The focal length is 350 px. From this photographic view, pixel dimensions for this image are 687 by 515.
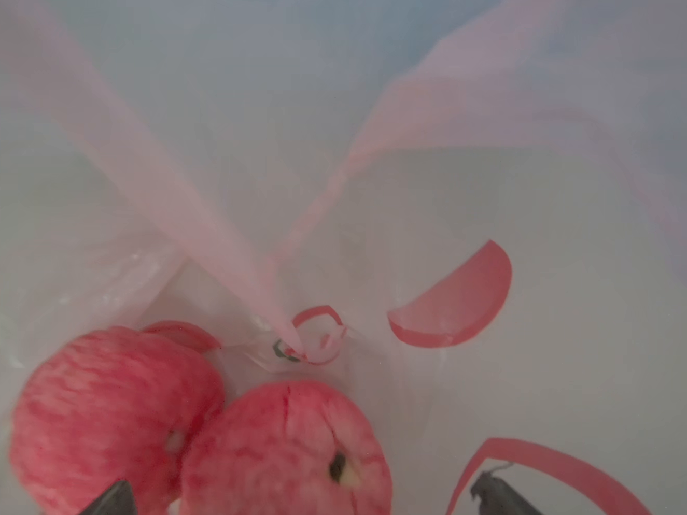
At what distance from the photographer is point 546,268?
0.20 metres

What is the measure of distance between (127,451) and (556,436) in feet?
0.62

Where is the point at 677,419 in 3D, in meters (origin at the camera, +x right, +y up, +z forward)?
(0.161, -0.074, 0.181)

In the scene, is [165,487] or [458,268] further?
[458,268]

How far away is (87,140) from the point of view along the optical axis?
207 mm

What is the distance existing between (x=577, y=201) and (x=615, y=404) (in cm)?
10.5

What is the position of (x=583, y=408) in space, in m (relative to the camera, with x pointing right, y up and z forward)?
(0.117, -0.070, 0.178)

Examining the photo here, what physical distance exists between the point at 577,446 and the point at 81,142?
31.4cm

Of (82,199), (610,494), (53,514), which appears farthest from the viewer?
(82,199)

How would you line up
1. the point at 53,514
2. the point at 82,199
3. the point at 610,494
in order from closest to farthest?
the point at 53,514 → the point at 610,494 → the point at 82,199

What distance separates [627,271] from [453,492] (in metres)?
0.15

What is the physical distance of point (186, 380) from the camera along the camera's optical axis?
129mm

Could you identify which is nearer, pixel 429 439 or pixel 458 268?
pixel 429 439

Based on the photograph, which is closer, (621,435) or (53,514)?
(53,514)

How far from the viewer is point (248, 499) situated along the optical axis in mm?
104

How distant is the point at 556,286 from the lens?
200 mm

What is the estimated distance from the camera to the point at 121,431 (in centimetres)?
10.9

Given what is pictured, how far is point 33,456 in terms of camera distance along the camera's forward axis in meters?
0.10

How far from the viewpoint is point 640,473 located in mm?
170

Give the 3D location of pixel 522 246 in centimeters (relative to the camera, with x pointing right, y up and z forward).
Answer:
(9.9, 0.5, 20.7)

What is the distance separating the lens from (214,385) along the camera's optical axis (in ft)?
0.47

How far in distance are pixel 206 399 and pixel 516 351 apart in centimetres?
15.3

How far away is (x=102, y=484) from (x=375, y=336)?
127 millimetres
